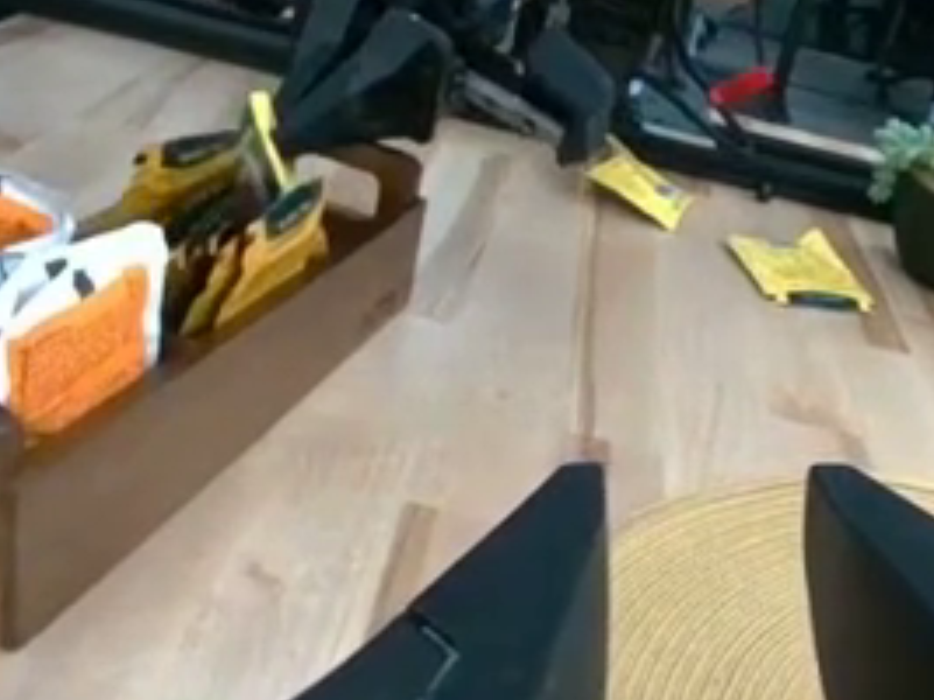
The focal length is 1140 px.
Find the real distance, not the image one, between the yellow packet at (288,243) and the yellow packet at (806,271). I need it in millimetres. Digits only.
323
